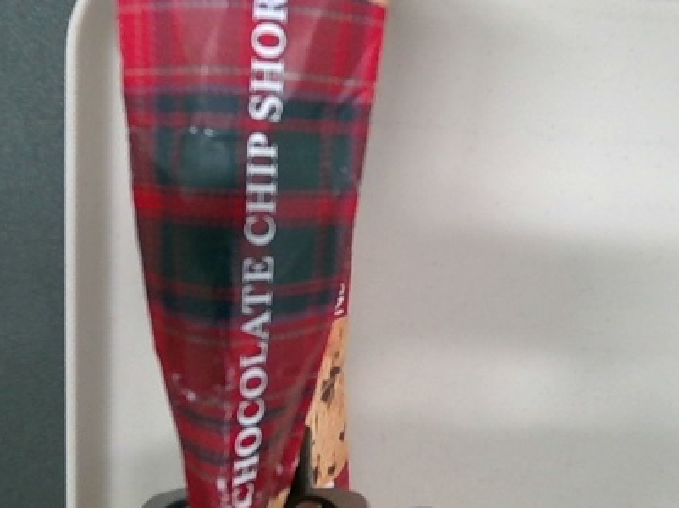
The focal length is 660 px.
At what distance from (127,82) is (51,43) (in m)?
0.121

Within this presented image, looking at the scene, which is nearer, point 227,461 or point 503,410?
point 227,461

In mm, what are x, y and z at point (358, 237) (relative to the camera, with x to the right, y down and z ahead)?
(5, -5, 190)

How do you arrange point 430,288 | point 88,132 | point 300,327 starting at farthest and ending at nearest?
point 430,288 → point 88,132 → point 300,327

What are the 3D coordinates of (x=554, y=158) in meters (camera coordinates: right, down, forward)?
(0.062, -0.028, 0.191)

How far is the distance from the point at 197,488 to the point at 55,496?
134 mm

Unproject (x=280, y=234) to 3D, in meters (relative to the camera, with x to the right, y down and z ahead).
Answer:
(-0.007, -0.002, 0.079)

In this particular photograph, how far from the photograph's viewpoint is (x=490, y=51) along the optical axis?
0.607 ft

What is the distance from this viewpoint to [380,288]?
193mm

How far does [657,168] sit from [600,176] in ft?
0.056

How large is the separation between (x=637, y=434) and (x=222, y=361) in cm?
17.0

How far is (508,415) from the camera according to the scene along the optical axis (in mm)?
202

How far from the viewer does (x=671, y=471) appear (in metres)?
0.210

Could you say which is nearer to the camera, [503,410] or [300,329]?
[300,329]

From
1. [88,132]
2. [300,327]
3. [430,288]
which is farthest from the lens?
[430,288]

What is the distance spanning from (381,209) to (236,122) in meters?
0.118

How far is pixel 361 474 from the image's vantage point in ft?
0.659

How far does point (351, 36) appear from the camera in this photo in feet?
0.254

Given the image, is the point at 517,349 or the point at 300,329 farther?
the point at 517,349

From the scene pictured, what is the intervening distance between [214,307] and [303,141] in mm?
23

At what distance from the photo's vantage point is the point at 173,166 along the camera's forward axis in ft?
0.245

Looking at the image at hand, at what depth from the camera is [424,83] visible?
185 millimetres

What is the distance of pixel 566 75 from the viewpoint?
0.188m
